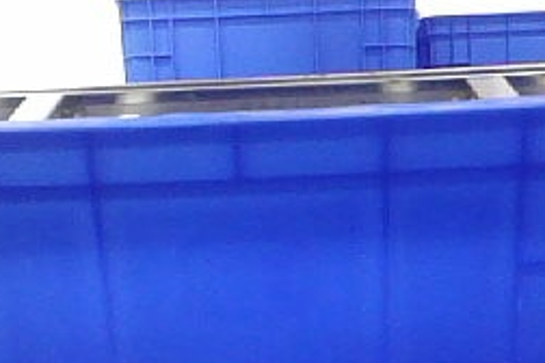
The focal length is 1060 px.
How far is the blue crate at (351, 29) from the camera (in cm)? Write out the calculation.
True size ≈ 42.7 cm
Edges: (123, 40), (417, 27)
Apparent size = √((417 - 123)² + (40 - 27)²) = 294 px
Depth = focal length × true size / apparent size = 1060 × 42.7 / 294 = 154.0 cm
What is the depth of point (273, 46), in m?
1.549
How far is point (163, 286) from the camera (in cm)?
52.9
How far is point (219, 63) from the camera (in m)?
1.555
